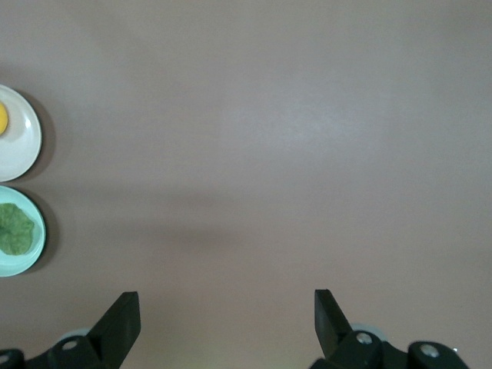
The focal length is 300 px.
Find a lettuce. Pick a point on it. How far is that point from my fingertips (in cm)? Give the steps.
Where the fingertips would meet: at (228, 294), depth ≈ 16.4 cm
Lettuce: at (13, 230), depth ≈ 63.8 cm
Forward = object depth − fingertip depth = 63.8 − 16.4 = 47.4 cm
Right of the fingertips ≈ -49.7 cm
Down from the fingertips ≈ 3.7 cm
Distance = √(forward² + right² + down²) = √(47.4² + (-49.7)² + 3.7²) = 68.8 cm
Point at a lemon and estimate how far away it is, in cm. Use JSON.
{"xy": [2, 119], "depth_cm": 59.5}
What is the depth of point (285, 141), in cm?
61.6
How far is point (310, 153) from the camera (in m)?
0.62
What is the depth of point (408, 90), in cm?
59.8
